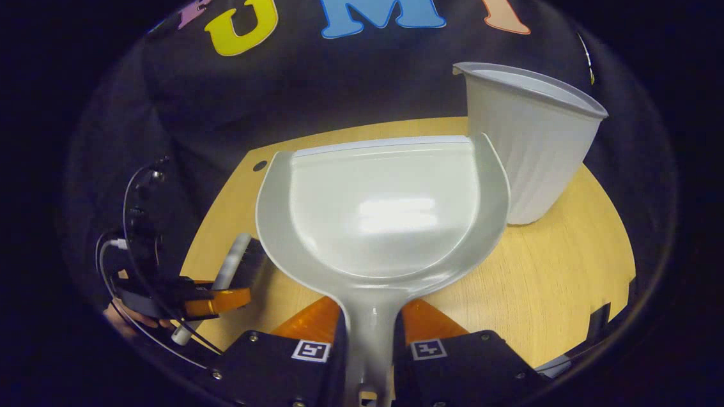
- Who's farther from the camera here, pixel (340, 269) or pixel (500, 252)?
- pixel (500, 252)
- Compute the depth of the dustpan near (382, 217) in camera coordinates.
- approximately 17.7 cm
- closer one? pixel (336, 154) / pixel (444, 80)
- pixel (336, 154)
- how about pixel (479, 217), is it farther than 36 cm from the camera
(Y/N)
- N
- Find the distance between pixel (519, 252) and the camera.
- approximately 21.1 cm
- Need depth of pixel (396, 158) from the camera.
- approximately 18.6 cm
